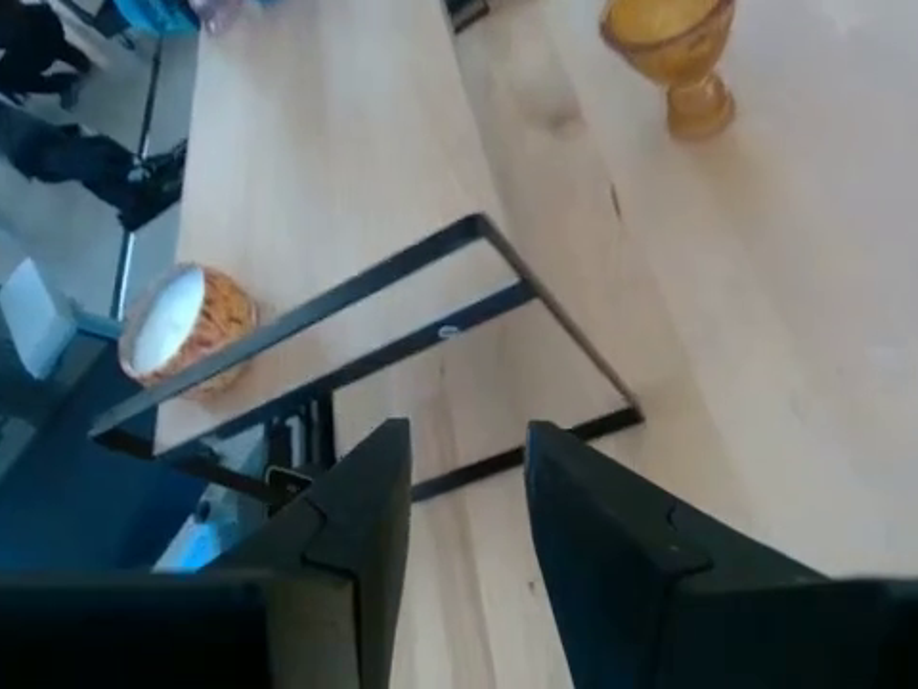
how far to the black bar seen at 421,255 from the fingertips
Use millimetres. ~108 mm
